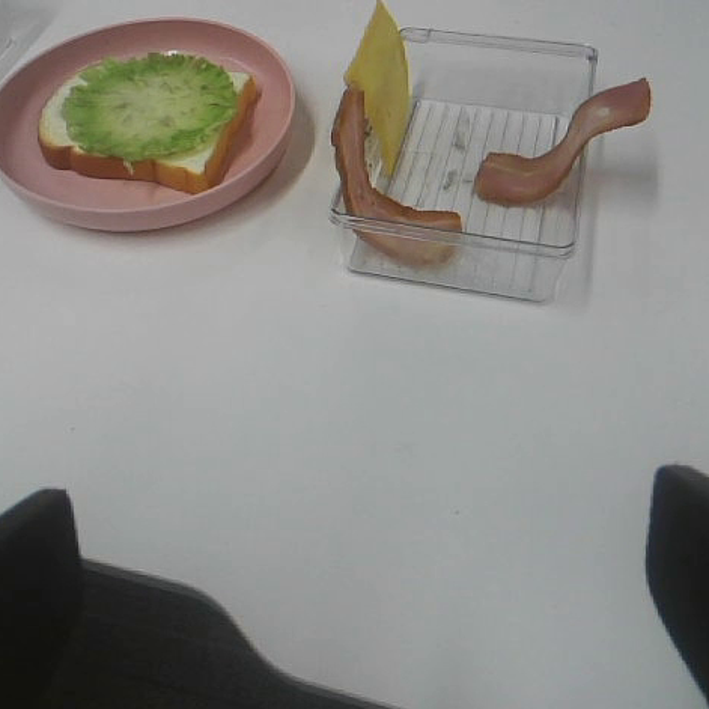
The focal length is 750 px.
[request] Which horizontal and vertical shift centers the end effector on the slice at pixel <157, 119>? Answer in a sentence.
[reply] Shift 11.5cm to the left and 2.8cm up.
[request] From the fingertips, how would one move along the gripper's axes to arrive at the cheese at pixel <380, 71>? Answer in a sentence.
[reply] Head 2.5cm to the right, 5.7cm up and 37.7cm forward.
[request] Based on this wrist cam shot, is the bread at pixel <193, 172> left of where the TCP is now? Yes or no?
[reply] yes
